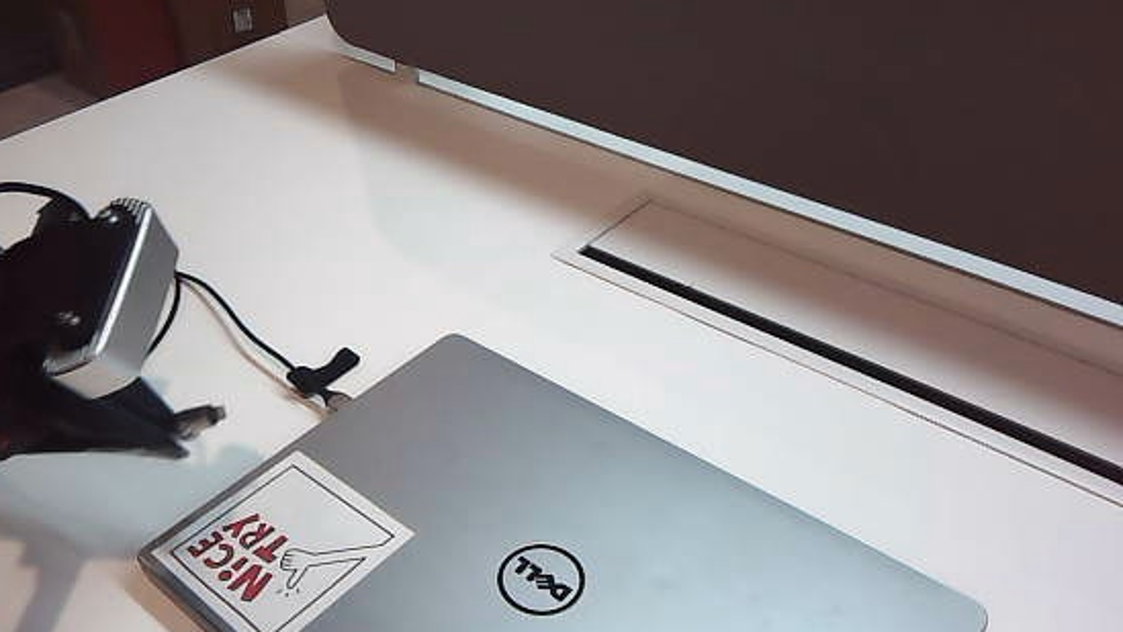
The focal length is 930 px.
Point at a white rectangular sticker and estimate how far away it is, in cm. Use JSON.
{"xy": [279, 551], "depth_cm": 44.8}
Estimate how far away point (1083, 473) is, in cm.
49.5
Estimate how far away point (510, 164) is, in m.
0.772
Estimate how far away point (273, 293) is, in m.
0.645
